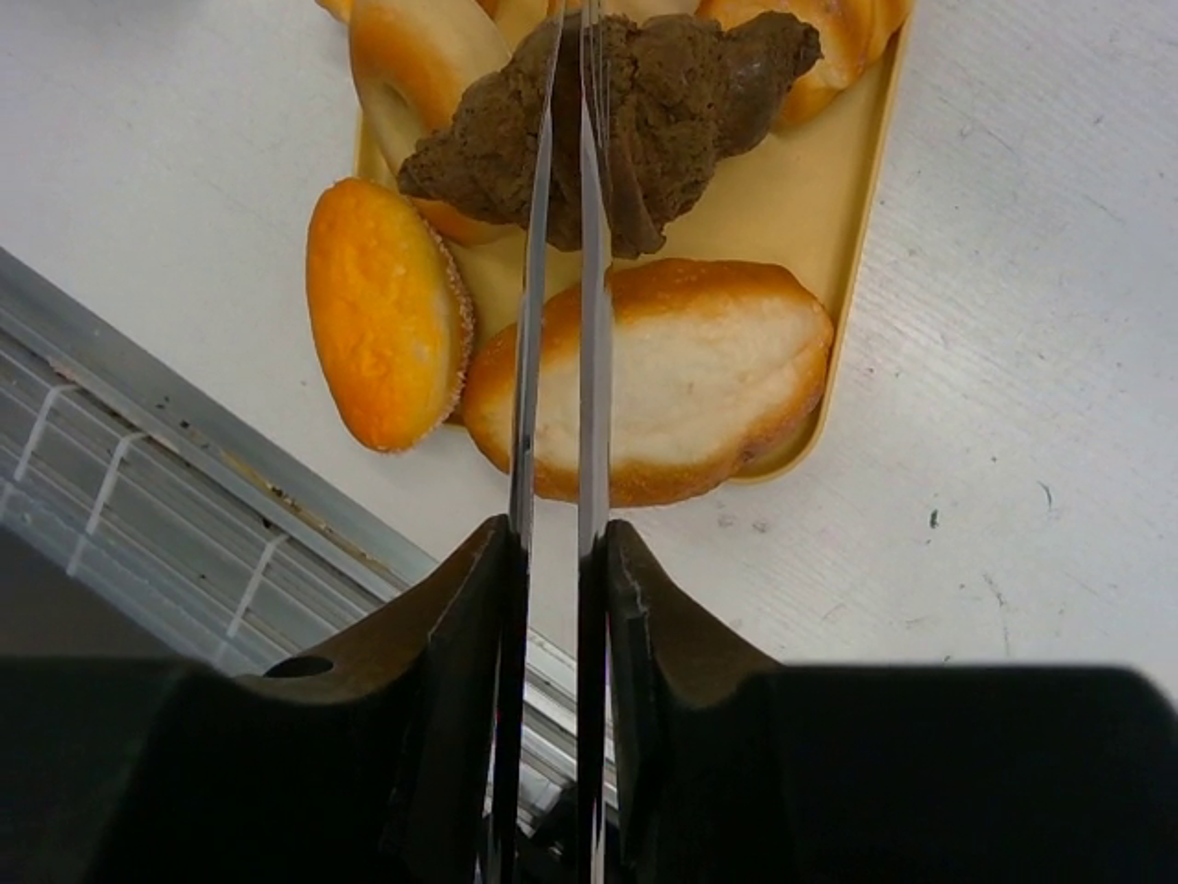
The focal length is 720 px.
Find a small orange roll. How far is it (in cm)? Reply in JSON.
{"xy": [387, 293], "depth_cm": 28.4}
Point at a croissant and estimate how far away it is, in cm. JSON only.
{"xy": [849, 46], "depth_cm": 25.5}
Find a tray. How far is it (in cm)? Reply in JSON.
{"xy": [792, 201], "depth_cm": 29.7}
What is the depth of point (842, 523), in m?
0.318
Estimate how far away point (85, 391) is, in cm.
39.1
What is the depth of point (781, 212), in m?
0.299
